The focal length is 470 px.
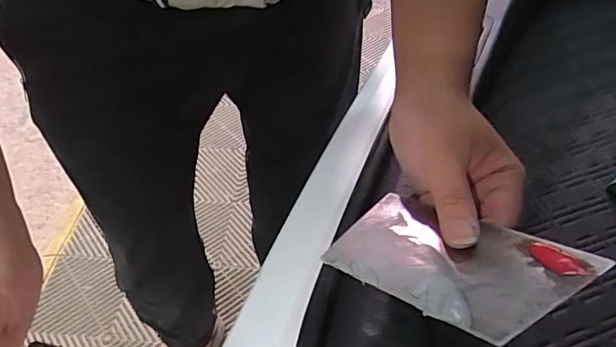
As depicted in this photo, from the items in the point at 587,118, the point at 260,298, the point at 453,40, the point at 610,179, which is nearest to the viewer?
the point at 453,40

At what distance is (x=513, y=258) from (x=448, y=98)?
11.3 cm

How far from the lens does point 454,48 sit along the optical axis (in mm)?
323

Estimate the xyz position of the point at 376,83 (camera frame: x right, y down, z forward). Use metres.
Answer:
(0.078, -0.101, 0.542)

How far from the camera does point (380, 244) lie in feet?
0.924

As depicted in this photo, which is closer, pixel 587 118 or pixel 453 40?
pixel 453 40

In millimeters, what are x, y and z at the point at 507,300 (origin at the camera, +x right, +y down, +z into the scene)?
(96, 61, 225)

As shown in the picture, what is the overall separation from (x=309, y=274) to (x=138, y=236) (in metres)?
0.326

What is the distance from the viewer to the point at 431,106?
30.7 centimetres

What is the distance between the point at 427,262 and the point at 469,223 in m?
0.032

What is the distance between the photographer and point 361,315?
0.302 m

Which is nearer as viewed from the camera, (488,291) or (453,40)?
(488,291)

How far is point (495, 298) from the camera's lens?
22.8 centimetres

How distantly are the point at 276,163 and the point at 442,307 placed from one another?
0.462 m

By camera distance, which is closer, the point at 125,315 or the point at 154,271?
the point at 154,271

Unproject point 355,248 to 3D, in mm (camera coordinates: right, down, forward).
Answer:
(29, 45, 283)

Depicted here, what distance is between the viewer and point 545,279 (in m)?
0.231

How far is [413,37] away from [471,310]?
0.201 meters

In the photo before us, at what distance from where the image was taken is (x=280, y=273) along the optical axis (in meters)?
0.379

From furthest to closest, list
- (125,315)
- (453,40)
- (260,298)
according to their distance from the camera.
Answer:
1. (125,315)
2. (260,298)
3. (453,40)

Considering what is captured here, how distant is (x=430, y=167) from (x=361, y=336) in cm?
11.4

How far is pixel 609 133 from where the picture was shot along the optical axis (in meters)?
0.592

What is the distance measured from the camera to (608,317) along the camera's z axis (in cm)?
44.8
